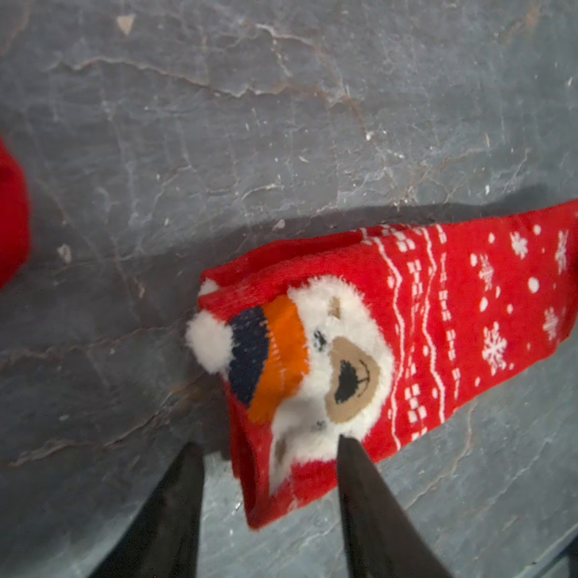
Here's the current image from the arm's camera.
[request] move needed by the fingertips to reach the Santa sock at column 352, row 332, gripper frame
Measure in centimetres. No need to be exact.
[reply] 3 centimeters right / 3 centimeters up / 2 centimeters forward
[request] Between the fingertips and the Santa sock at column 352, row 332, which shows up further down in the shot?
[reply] the fingertips
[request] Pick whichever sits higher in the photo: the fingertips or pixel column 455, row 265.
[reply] pixel column 455, row 265
